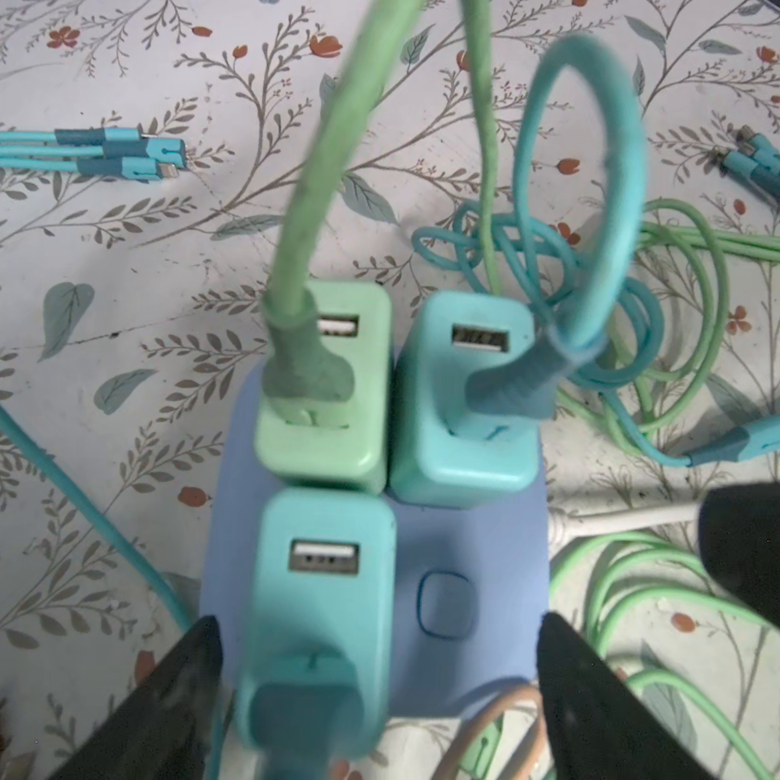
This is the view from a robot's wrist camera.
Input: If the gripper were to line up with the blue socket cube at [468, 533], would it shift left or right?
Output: Right
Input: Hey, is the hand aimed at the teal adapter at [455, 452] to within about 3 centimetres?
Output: No
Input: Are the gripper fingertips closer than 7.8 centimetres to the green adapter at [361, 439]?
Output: Yes
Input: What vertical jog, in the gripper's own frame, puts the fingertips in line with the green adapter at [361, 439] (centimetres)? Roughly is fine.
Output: Up 4 centimetres
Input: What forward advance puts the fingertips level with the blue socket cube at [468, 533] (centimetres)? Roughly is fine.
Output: Approx. 3 centimetres
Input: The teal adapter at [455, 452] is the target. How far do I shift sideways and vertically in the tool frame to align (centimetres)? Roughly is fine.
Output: Right 2 centimetres and up 4 centimetres
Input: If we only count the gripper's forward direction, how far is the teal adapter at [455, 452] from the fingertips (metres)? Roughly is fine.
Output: Approx. 0.01 metres
